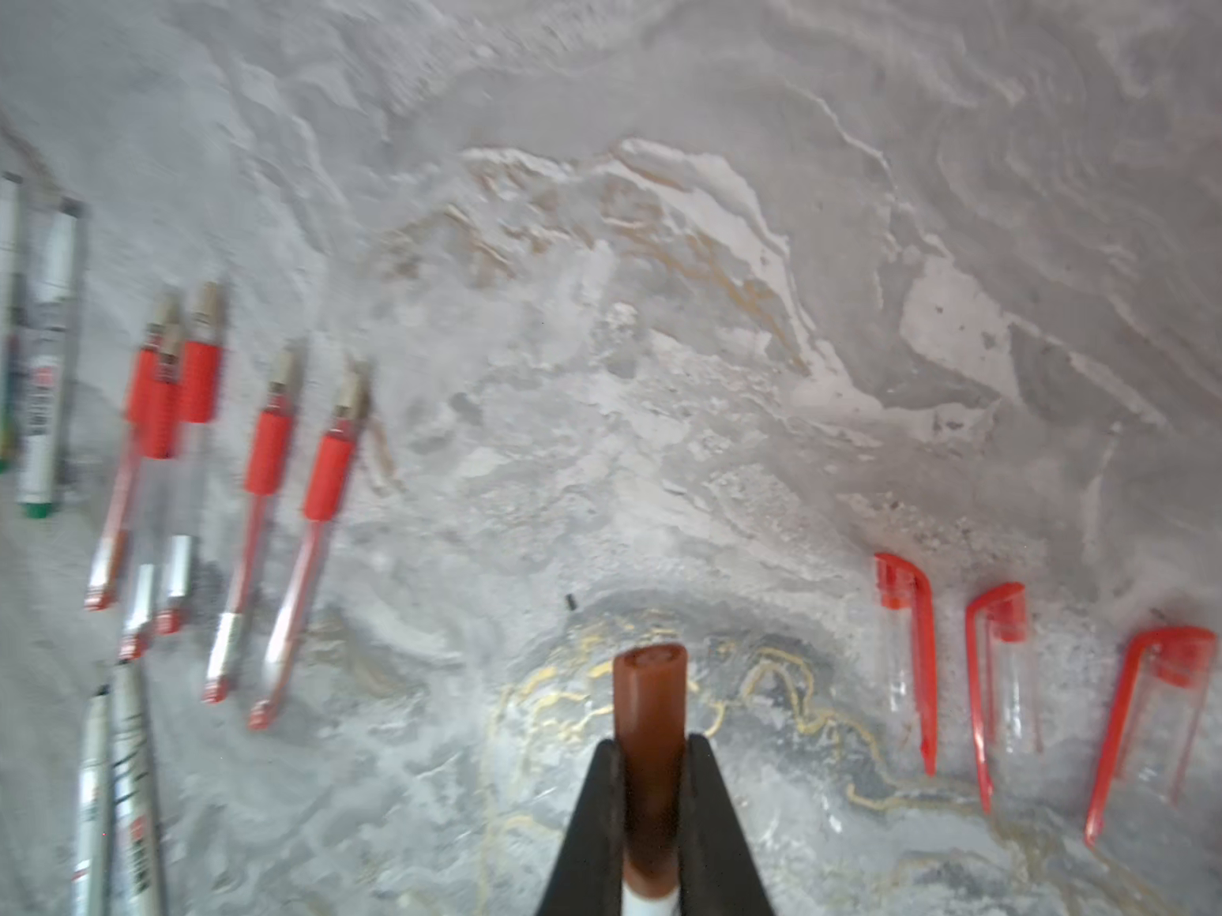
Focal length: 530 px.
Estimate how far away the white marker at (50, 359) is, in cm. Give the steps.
Real size ≈ 13.2 cm
Opposite edges: (39, 518), (61, 209)
Apparent size = √((61 - 39)² + (518 - 209)²) = 310 px
Distance from the camera = focal length × real size / apparent size = 530 × 13.2 / 310 = 22.6 cm
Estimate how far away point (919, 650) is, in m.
0.132
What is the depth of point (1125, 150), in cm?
11.7
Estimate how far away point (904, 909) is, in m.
0.137
